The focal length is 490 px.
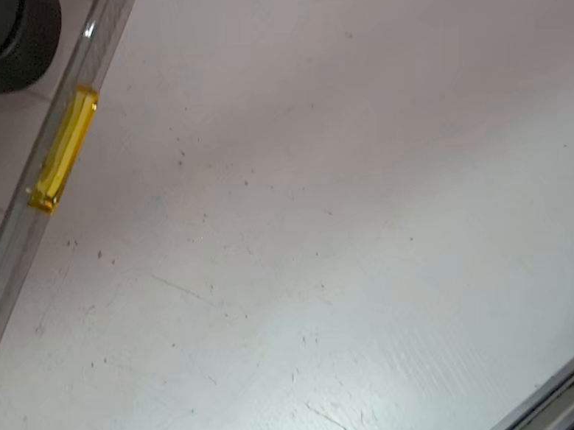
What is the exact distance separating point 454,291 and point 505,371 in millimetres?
56

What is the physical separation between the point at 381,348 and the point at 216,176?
0.15m

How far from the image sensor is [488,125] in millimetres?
387

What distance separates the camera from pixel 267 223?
1.072ft

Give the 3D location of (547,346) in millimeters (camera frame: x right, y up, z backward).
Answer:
(163, -81, -367)

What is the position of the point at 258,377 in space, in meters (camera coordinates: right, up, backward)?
(-0.020, -0.094, -0.308)

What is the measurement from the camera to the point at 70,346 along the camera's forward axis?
276 millimetres

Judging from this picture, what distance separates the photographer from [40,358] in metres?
0.27

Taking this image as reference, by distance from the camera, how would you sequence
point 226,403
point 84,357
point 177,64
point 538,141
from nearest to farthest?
point 84,357 → point 226,403 → point 177,64 → point 538,141

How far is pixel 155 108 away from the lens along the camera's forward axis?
317mm

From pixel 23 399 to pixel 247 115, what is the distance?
21.9cm

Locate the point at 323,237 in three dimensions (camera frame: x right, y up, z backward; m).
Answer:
(0.020, -0.014, -0.336)

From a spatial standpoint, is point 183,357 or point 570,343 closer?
point 183,357

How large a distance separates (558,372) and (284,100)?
244 millimetres

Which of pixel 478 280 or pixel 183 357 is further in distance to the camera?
pixel 478 280

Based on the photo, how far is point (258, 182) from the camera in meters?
0.33

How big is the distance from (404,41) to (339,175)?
4.28 inches

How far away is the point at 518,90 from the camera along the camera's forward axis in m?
0.40

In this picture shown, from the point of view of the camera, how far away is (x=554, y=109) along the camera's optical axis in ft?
1.33

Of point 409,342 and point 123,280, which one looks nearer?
point 123,280

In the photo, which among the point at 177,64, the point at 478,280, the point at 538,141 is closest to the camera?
the point at 177,64

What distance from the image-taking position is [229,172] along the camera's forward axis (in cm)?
32.5

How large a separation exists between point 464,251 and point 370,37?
0.15m
